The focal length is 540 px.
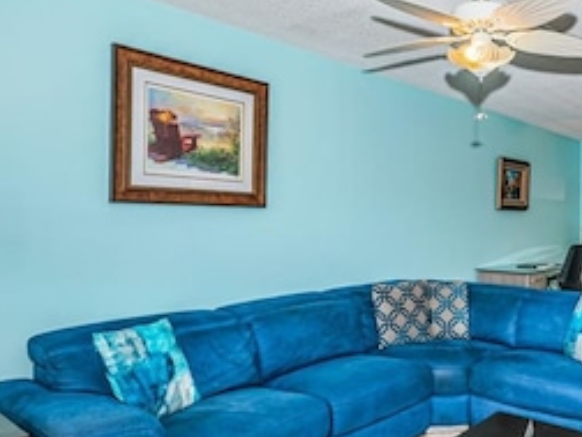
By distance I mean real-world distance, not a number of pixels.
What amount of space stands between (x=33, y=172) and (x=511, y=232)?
174 inches

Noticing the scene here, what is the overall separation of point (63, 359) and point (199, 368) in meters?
0.59

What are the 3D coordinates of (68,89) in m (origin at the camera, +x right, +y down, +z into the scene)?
(-0.94, -0.61, 3.01)

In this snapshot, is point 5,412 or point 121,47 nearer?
point 5,412

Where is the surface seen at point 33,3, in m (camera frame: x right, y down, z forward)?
(-1.04, -0.96, 2.91)

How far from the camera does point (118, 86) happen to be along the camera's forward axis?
3.10 m

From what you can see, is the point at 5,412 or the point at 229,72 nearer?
the point at 5,412

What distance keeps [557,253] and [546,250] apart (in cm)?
35

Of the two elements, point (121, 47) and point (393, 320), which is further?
point (393, 320)

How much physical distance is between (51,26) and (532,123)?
4.63 m

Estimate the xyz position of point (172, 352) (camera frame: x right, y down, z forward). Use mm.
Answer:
(-477, 625, 2880)

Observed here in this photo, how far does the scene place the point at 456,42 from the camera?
220 centimetres

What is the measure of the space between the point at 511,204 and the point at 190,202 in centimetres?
362

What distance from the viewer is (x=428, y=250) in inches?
185

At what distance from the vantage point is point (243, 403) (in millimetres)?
2770

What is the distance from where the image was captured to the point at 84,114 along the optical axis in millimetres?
3049

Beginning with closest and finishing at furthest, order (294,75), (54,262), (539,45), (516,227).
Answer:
1. (539,45)
2. (54,262)
3. (294,75)
4. (516,227)

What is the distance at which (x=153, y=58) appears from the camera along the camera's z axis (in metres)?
3.17

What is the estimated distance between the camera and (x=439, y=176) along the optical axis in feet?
15.6

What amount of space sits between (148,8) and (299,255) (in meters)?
1.69

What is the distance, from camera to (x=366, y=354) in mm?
3533

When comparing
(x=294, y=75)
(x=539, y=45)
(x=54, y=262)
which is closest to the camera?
(x=539, y=45)

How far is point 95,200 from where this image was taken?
3109 mm
